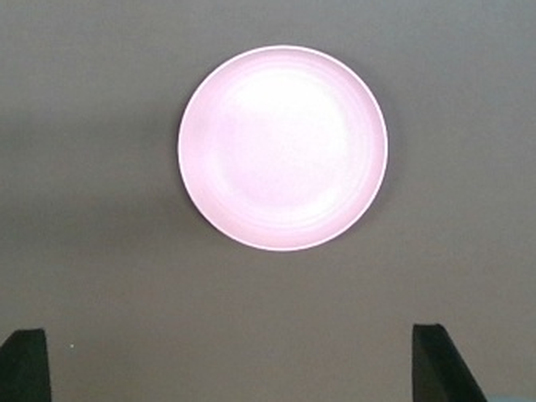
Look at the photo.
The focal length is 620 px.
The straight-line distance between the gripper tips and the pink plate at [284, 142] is 0.435 m.
